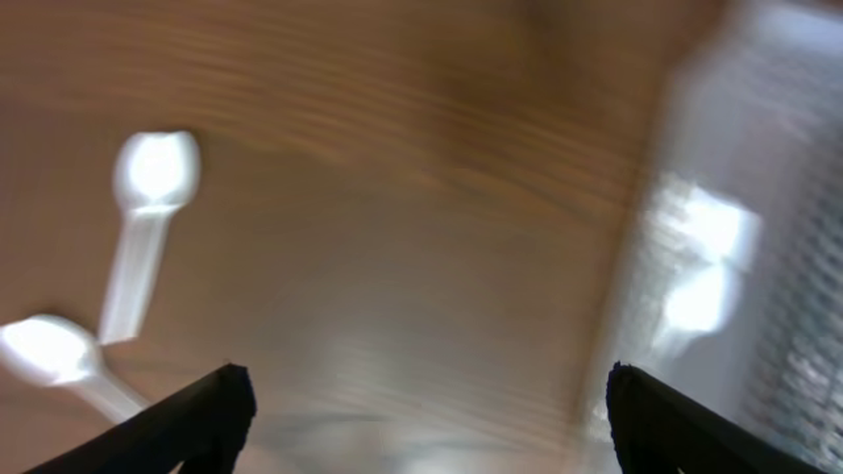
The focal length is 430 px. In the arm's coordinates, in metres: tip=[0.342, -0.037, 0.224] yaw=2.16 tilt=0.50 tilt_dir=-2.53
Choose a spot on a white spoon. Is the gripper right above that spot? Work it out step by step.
White spoon: pixel (48, 348)
Going straight down, the gripper lands at: (426, 293)
Gap right in the picture ≈ -0.302 m
Gap up in the picture ≈ -0.049 m
Picture right, in the arm's axes = (cos(yaw), sin(yaw)) = (cos(2.16), sin(2.16)) = (-0.556, 0.831)
Picture up, in the arm's axes = (-sin(yaw), cos(yaw)) = (-0.831, -0.556)
Move = gap right * picture right + gap up * picture up = -0.302 * (-0.556, 0.831) + (-0.049) * (-0.831, -0.556) = (0.209, -0.224) m
Goal = tip + move = (0.342, -0.037) + (0.209, -0.224) = (0.551, -0.261) m
Distance to move = sqrt(0.209^2 + (-0.224)^2) = 0.306 m
Lined up (within 0.02 m)? 0.306 >= 0.02, so no
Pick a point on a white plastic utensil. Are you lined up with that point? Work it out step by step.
White plastic utensil: pixel (156, 173)
Going straight down, the gripper lands at: (426, 293)
Gap right in the picture ≈ -0.216 m
Gap up in the picture ≈ 0.093 m
Picture right, in the arm's axes = (cos(yaw), sin(yaw)) = (cos(2.16), sin(2.16)) = (-0.556, 0.831)
Picture up, in the arm's axes = (-sin(yaw), cos(yaw)) = (-0.831, -0.556)
Move = gap right * picture right + gap up * picture up = -0.216 * (-0.556, 0.831) + 0.093 * (-0.831, -0.556) = (0.043, -0.231) m
Goal = tip + move = (0.342, -0.037) + (0.043, -0.231) = (0.385, -0.268) m
Distance to move = sqrt(0.043^2 + (-0.231)^2) = 0.235 m
Lined up (within 0.02 m)? 0.235 >= 0.02, so no
